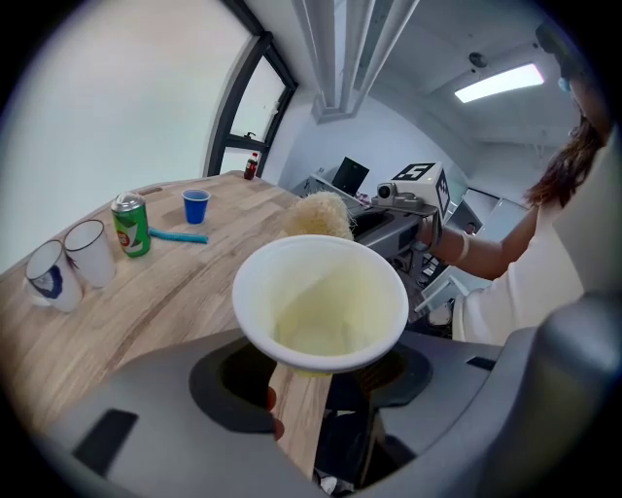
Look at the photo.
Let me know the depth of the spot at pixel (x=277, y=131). 155.1 cm
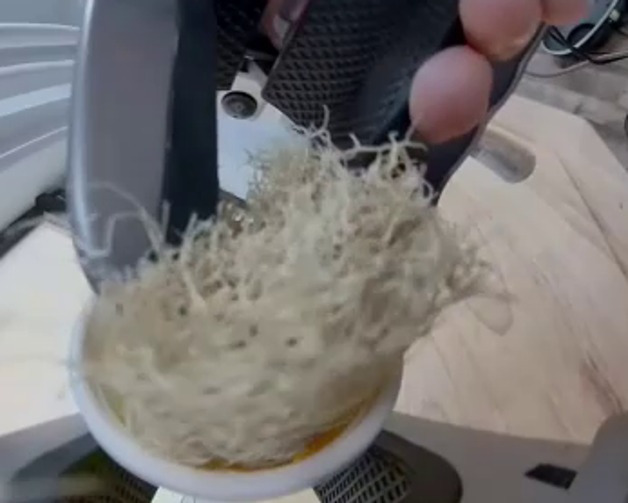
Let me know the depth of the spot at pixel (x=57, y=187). 105.0 cm
